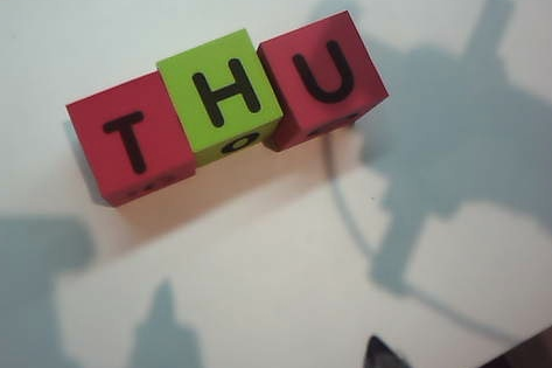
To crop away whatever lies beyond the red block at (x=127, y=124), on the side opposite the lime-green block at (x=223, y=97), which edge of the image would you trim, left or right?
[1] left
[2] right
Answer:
1
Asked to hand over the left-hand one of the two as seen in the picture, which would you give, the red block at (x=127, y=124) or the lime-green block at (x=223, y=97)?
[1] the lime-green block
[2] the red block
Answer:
2
